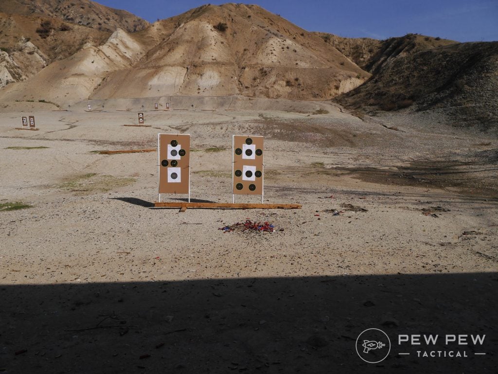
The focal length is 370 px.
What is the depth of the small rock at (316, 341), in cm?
337.1
